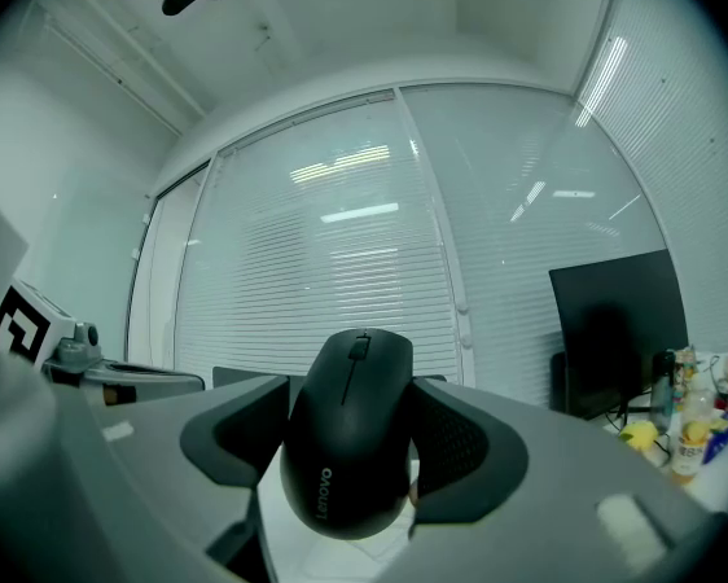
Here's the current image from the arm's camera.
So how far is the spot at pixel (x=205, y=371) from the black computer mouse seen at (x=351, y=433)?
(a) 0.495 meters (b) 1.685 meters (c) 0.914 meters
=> (c)
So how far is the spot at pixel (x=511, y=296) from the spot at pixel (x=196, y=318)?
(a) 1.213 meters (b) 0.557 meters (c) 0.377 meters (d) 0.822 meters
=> (a)
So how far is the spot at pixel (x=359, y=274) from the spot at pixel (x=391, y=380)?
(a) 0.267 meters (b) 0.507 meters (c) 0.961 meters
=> (b)
